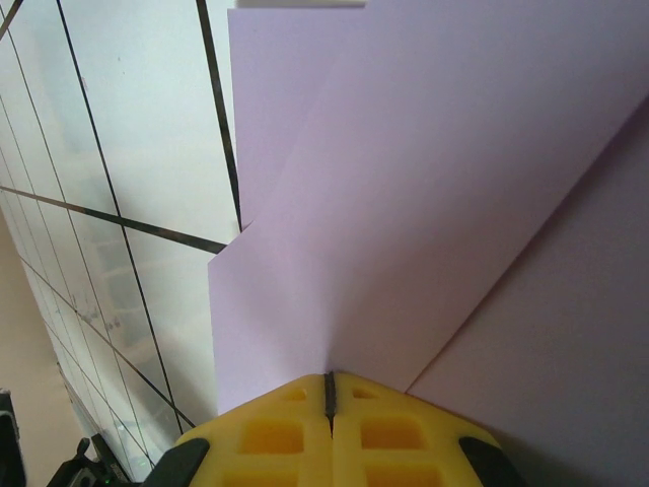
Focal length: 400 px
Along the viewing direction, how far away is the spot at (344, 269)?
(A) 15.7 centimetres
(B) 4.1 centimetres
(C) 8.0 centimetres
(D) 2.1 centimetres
(C)
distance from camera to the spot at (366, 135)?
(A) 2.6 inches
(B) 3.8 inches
(A)
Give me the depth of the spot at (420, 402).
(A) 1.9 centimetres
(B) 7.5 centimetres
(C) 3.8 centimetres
(B)
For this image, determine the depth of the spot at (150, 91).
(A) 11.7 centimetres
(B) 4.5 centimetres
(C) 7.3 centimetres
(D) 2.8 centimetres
(A)
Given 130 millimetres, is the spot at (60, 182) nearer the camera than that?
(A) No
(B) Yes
(A)
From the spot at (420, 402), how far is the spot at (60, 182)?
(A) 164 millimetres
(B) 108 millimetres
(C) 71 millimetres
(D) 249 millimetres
(D)
